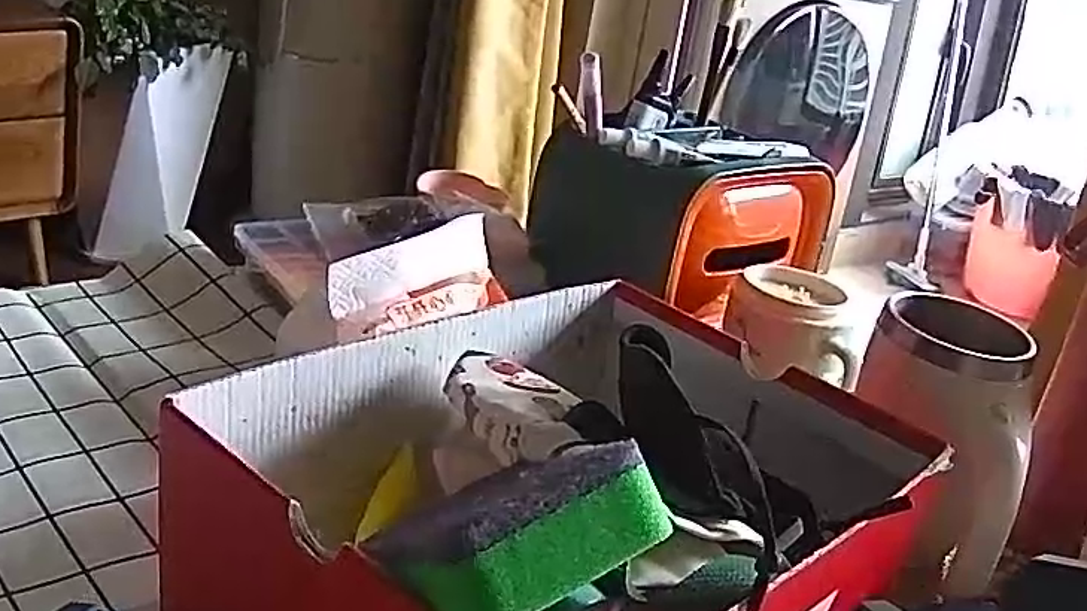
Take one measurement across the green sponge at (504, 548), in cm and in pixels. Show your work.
Physical size ≈ 7.3 cm
Opposite edges: (414, 594), (650, 476)
Apparent size = sqrt((650 - 414)^2 + (594 - 476)^2) = 264 px
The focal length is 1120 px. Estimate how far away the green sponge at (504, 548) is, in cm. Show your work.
Depth = focal length * physical size / apparent size = 1120 * 7.3 / 264 = 31.0 cm
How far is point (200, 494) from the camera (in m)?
0.395
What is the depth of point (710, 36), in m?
1.939
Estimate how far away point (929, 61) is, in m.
2.617
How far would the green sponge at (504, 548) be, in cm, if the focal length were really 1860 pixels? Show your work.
Depth = focal length * physical size / apparent size = 1860 * 7.3 / 264 = 51.4 cm
